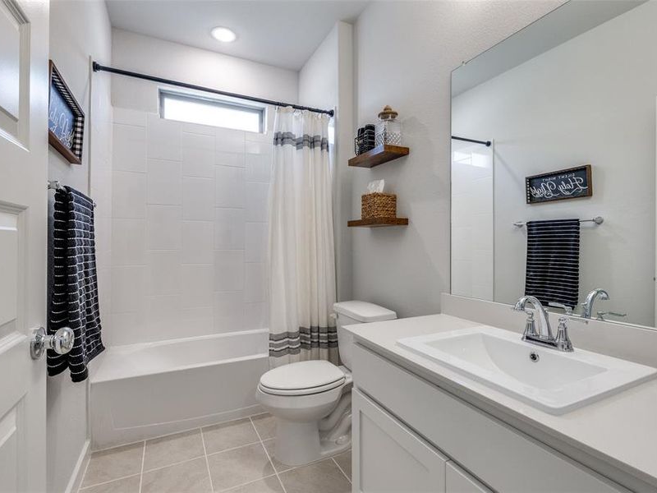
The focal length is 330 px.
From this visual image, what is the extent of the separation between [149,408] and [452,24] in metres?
2.62

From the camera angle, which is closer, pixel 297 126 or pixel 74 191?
pixel 74 191

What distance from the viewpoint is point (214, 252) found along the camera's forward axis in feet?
8.62

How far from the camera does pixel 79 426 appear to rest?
159 cm

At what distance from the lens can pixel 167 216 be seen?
8.11 feet

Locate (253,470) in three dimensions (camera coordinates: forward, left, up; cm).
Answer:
(165, 38, -114)

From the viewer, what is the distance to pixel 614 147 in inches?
39.2

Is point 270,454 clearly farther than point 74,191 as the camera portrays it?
Yes

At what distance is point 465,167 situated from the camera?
4.84ft

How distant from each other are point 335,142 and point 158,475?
87.9 inches

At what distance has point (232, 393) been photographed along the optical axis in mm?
2103

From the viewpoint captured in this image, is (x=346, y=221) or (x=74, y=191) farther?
(x=346, y=221)

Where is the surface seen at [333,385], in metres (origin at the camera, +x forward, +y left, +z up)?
(1.68, -0.02, -0.72)

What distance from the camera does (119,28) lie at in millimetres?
2391

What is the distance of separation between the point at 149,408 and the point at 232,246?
1.26 m

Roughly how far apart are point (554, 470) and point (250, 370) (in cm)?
183

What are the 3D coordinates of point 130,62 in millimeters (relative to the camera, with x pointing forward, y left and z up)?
(2441, 1502, 1393)

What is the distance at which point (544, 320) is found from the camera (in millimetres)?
1038

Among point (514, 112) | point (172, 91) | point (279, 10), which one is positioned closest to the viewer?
point (514, 112)

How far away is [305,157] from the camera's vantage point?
2.24m

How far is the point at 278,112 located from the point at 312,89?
67 centimetres

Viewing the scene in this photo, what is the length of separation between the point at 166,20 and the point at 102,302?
2.02 metres

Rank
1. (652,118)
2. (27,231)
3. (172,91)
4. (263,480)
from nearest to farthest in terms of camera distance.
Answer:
1. (27,231)
2. (652,118)
3. (263,480)
4. (172,91)
